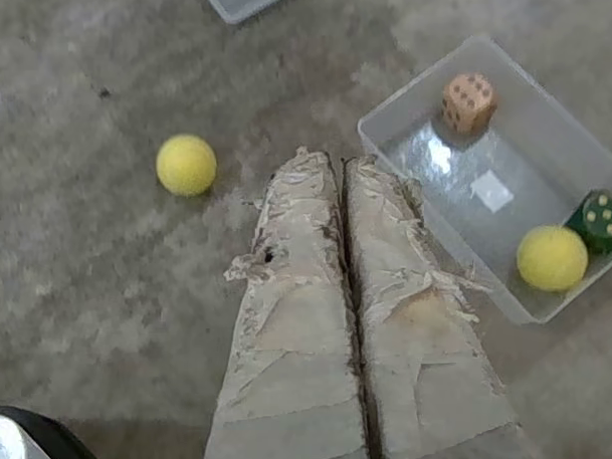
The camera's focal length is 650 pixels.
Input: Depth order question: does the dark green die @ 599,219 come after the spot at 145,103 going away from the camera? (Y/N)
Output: N
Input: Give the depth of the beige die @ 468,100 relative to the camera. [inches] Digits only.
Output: 27.5
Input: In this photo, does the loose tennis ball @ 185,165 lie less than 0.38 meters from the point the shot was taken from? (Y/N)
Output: N
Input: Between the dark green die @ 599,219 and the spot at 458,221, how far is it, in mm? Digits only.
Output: 139
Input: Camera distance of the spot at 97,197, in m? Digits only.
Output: 0.740
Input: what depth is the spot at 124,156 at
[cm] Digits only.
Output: 75.5
